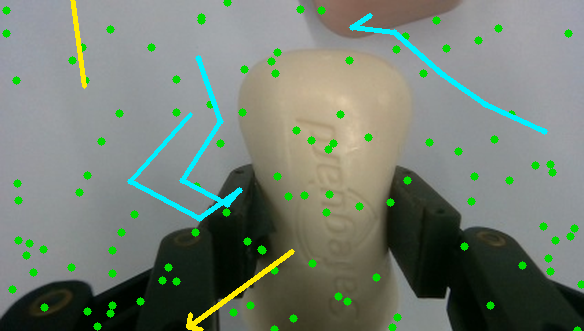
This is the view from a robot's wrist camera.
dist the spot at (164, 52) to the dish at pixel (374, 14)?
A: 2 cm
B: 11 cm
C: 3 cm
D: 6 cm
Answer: B
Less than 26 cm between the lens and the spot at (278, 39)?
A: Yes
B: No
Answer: A
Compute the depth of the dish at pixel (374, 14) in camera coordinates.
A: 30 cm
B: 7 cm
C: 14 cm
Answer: C
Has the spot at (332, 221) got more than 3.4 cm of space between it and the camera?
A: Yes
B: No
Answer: A
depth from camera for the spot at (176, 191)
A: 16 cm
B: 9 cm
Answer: A
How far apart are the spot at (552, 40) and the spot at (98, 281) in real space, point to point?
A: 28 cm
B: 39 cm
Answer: A
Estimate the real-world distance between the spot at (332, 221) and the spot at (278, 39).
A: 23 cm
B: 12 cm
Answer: B
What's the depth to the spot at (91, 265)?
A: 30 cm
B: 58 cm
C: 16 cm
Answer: C
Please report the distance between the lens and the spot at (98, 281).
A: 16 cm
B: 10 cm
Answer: A
